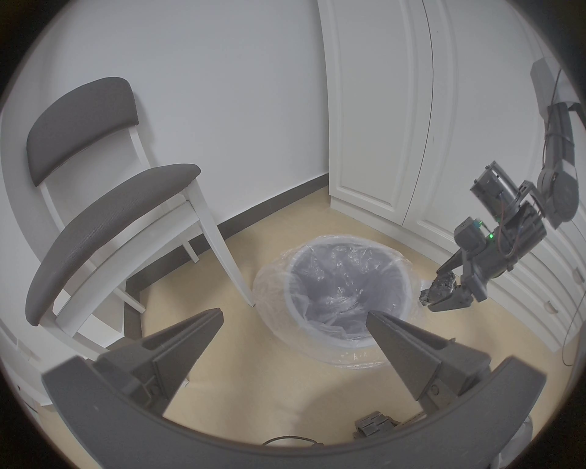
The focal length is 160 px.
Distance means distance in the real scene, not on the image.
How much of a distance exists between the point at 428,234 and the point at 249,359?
28.78 inches

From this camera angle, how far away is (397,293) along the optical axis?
25.1cm

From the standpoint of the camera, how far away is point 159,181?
0.175m

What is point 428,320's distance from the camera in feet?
1.182

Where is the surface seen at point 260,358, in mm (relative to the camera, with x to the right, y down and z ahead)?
(-88, 334, 356)

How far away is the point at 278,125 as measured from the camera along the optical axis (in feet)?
2.169

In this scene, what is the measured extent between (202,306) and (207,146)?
596 millimetres

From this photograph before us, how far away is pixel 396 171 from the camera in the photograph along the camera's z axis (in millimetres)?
484

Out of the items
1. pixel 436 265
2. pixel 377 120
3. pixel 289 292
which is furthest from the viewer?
pixel 436 265

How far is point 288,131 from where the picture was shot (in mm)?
712

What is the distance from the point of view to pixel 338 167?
683mm

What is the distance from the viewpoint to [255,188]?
0.753 metres

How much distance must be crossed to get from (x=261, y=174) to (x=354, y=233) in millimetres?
526

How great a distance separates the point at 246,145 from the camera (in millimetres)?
616

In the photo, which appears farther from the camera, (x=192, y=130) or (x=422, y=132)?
(x=192, y=130)

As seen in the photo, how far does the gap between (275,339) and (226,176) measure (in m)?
0.643

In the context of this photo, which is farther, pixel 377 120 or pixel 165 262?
pixel 165 262

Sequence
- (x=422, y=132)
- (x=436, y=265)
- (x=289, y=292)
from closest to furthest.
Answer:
(x=289, y=292)
(x=422, y=132)
(x=436, y=265)

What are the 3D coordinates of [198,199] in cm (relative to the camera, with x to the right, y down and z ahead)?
(-16.2, -6.1, 24.4)

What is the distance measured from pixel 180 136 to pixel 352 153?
26.41 inches

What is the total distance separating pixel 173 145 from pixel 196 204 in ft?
1.370

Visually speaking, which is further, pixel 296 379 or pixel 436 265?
pixel 436 265

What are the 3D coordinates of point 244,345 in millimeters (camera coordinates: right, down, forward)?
(-139, 316, 383)
